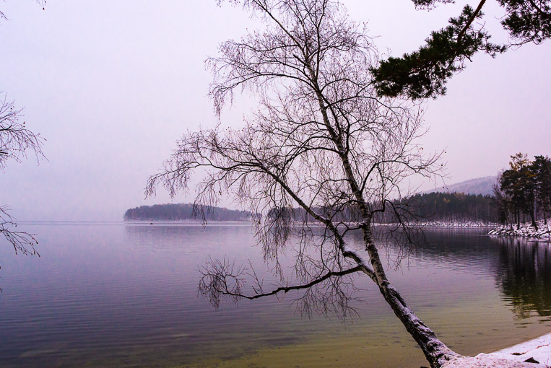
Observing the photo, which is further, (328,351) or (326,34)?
(328,351)

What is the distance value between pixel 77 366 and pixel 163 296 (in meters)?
8.38

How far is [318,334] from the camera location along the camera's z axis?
12454mm

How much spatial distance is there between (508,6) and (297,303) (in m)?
13.8

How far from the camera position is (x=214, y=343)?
468 inches

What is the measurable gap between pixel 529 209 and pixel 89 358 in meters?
74.8

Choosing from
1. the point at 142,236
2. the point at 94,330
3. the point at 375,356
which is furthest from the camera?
the point at 142,236

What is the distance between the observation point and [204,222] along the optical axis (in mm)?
6656

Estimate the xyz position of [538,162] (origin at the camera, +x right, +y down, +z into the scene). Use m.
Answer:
(41.95, -3.41, 57.29)

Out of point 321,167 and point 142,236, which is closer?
point 321,167

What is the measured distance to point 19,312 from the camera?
1630cm

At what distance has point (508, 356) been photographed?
654 centimetres

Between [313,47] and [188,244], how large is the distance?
45.7 m

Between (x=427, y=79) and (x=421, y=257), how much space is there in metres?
29.8

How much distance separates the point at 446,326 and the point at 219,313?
881 cm

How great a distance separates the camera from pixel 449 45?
19.4ft

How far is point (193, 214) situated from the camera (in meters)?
6.47

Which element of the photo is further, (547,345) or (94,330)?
(94,330)

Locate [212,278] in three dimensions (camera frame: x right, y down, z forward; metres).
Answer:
(-1.08, 1.63, 6.51)

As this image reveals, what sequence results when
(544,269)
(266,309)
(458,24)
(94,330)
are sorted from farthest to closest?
(544,269)
(266,309)
(94,330)
(458,24)

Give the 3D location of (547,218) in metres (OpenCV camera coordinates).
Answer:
(57.39, 7.21, 75.82)

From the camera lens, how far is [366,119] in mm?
6633

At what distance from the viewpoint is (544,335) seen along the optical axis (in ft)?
34.8
